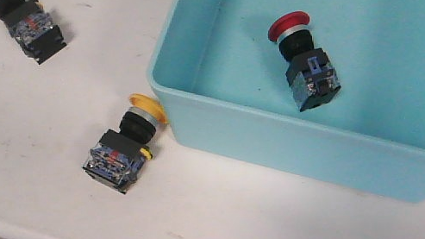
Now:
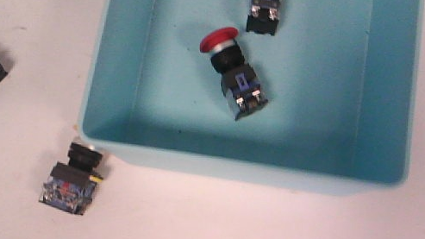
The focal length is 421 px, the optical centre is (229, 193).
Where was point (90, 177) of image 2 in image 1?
[141, 149]
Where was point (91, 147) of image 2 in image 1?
[147, 118]
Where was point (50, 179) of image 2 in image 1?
[98, 146]
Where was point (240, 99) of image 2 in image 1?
[311, 84]
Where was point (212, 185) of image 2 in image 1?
[269, 177]
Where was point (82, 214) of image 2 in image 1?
[124, 193]
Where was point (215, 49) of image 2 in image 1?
[286, 33]
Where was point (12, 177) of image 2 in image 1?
[54, 146]
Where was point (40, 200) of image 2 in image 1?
[84, 167]
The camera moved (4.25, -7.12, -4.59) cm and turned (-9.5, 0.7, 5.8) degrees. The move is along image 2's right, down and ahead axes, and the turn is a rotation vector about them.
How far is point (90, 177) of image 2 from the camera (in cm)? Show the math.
Same point in image 1: (141, 149)
Lens distortion: small
Without the rotation = (141, 149) rotated by (9.5, -0.7, -5.8) degrees = (125, 86)
Shift in y = 86 - 177 = -91 px
Pixels from centre = 86 - 193 = -107 px
Depth = (focal length * move down - pixels from centre * move ahead) / shift = (421 * (-7.12) - (-107) * (-4.59)) / (-91) = (-2997.52 - 491.13) / (-91) = -3488.65 / (-91) = 38.3 cm
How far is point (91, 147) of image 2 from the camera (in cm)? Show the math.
Same point in image 1: (147, 118)
Lens distortion: small
Without the rotation = (147, 118) rotated by (9.5, -0.7, -5.8) degrees = (127, 52)
Shift in y = 52 - 147 = -95 px
Pixels from centre = 52 - 193 = -141 px
Depth = (focal length * move down - pixels from centre * move ahead) / shift = (421 * (-7.12) - (-141) * (-4.59)) / (-95) = (-2997.52 - 647.19) / (-95) = -3644.71 / (-95) = 38.4 cm
